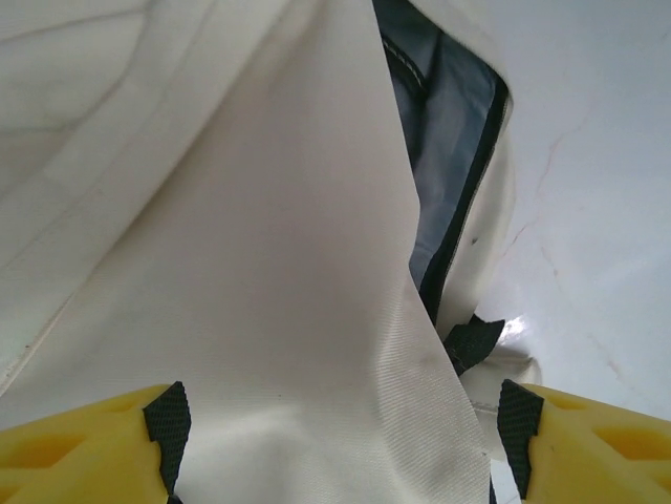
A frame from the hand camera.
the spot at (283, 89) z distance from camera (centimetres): 16
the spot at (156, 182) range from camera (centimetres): 16
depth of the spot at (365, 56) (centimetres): 16
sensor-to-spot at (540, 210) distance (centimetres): 25
